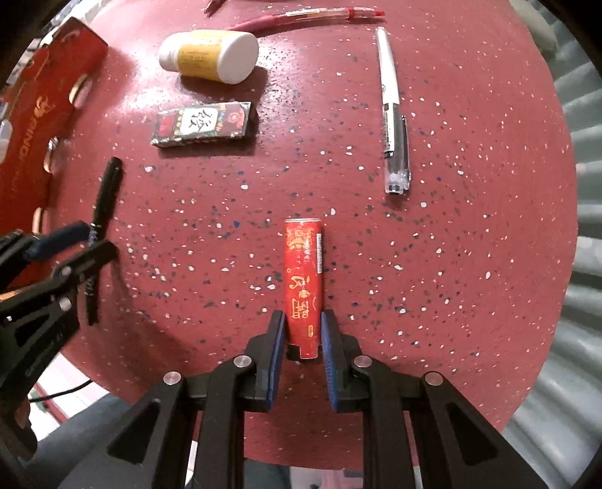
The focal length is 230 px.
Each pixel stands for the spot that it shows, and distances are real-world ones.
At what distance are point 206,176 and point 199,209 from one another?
0.066 ft

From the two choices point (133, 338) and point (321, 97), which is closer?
point (321, 97)

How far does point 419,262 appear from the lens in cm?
12.7

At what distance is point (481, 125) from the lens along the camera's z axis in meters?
0.114

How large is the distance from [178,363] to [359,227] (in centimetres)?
15.6

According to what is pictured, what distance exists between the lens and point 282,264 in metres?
0.130

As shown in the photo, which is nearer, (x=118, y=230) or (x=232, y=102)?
(x=232, y=102)

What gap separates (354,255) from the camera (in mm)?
128

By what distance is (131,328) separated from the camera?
13.9cm

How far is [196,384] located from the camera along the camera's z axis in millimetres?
65

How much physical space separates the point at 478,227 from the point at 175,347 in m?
0.226

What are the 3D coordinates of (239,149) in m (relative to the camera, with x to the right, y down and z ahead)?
(-0.038, -0.063, 0.123)

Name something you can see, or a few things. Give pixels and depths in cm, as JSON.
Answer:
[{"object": "red tube", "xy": [304, 278], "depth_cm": 11.8}]

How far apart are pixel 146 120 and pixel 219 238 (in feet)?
0.375

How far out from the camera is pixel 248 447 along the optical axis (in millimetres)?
147

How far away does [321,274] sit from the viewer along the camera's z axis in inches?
5.11

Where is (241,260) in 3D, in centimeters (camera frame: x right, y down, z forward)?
(-3.5, 0.2, 13.0)

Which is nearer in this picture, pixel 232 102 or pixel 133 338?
pixel 232 102
